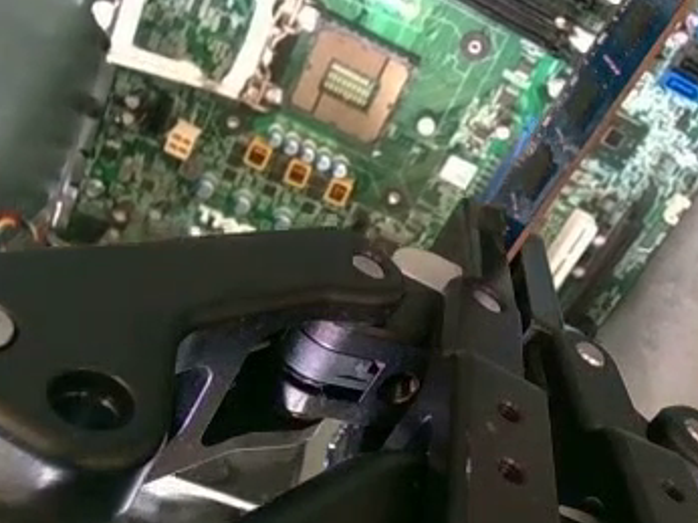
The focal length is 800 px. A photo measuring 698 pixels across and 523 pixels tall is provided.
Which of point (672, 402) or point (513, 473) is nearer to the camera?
point (513, 473)

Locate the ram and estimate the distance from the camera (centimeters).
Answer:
(618, 67), 13.6 centimeters

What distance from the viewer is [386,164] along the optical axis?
35.0 cm

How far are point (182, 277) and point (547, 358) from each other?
0.058m

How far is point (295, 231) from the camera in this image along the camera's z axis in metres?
0.112

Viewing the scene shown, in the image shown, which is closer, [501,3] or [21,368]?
[21,368]

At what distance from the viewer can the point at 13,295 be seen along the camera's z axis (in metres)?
0.080

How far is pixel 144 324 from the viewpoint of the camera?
84mm

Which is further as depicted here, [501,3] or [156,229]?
[156,229]

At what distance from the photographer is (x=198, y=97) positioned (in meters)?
0.343

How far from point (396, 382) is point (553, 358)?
0.025 m

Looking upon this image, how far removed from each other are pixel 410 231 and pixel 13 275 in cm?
28.9

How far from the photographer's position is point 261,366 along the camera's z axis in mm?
110

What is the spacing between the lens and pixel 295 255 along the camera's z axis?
0.356 feet

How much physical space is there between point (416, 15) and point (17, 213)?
0.567 ft

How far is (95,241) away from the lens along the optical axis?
14.46 inches

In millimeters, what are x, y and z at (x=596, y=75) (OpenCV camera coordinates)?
(45, -34, 142)

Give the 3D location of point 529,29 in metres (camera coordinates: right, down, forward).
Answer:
(0.071, -0.092, 0.310)
